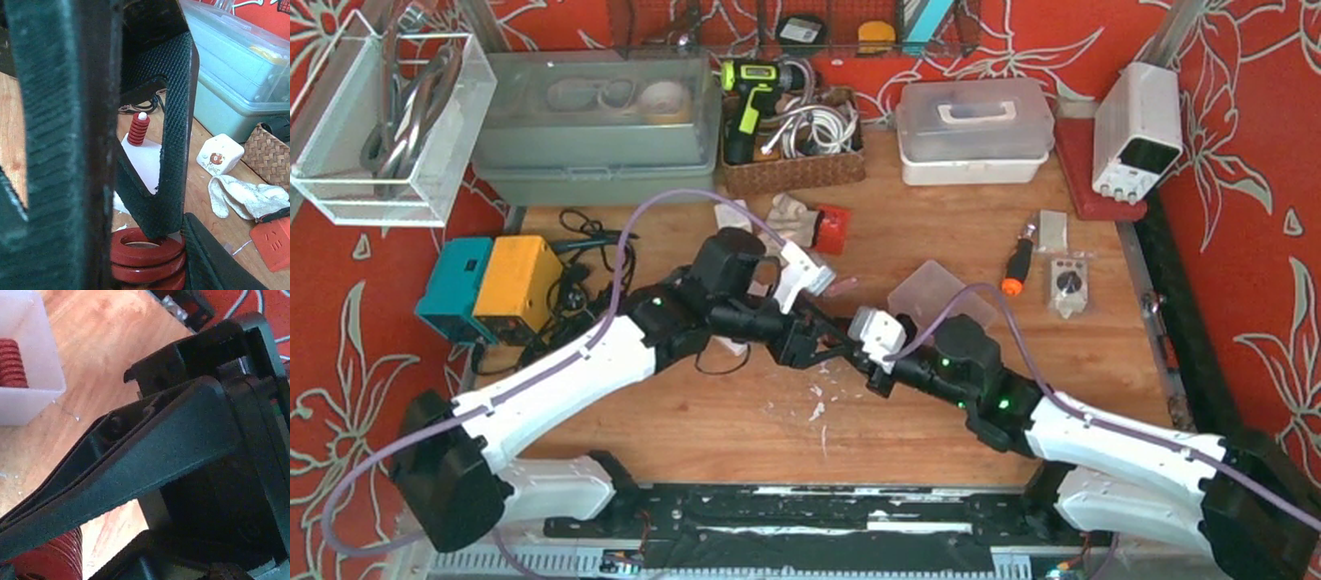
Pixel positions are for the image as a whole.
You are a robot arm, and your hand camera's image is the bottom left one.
The distance from the camera to point x=162, y=571 is 0.13m.
Point x=92, y=556 appears at a camera distance of 0.32m.
The z-distance from the camera to point x=176, y=370 is 0.12m.
How much farther point x=141, y=298 is than point x=259, y=347 from the camera: 0.45m.
